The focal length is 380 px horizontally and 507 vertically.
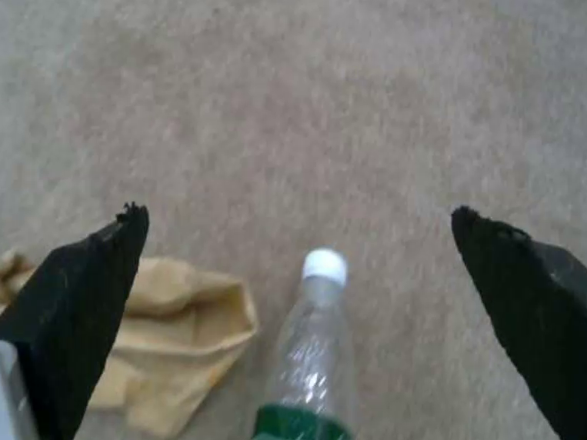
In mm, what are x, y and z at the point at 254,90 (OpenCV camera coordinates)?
(-43, -103, 398)

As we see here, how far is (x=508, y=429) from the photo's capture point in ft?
0.876

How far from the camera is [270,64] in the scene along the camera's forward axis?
0.419 m

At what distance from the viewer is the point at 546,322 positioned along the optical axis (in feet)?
0.295

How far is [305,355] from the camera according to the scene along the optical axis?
0.224 metres

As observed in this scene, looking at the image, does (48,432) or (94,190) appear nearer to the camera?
(48,432)

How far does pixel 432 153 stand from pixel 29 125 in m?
0.397

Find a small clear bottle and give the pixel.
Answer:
[305,374]

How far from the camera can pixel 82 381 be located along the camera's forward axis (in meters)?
0.083

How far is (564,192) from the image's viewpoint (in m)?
0.368

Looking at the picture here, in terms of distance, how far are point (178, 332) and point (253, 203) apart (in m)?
0.121

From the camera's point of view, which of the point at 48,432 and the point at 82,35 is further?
the point at 82,35

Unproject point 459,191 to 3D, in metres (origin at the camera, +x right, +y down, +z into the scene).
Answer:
(0.153, -0.020, 0.358)

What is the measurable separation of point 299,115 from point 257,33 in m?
0.112

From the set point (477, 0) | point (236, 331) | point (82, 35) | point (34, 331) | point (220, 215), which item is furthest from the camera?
point (477, 0)

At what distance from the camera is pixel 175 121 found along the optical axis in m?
0.370

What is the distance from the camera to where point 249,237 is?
31.8 centimetres

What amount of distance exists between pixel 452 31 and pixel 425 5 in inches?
1.93
